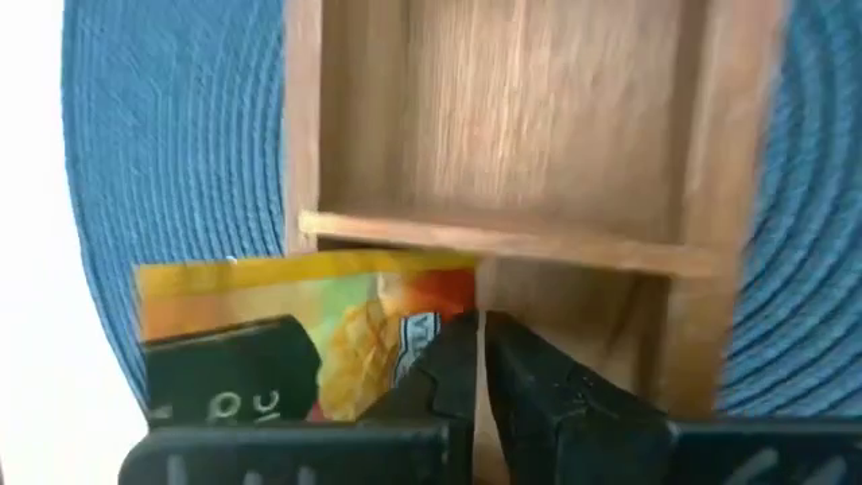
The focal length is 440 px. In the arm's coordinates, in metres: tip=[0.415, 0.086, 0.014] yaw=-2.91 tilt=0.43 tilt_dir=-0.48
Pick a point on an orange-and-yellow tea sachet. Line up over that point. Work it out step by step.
Orange-and-yellow tea sachet: pixel (310, 303)
Spot straight below the gripper: (485, 312)
Offset right in the image ~ -0.021 m
Offset up in the image ~ 0.011 m
Image right, in the arm's axes = (cos(yaw), sin(yaw)) = (cos(-2.91), sin(-2.91)) = (-0.973, -0.230)
Image up, in the arm's axes = (-sin(yaw), cos(yaw)) = (0.230, -0.973)
Move = offset right * image right + offset up * image up = -0.021 * (-0.973, -0.230) + 0.011 * (0.230, -0.973) = (0.023, -0.006) m
Target = tip + move = (0.415, 0.086) + (0.023, -0.006) = (0.438, 0.080) m
Distance to move = sqrt(0.023**2 + (-0.006)**2) = 0.024 m
Already lined up (within 0.02 m)? 0.024 >= 0.02, so no
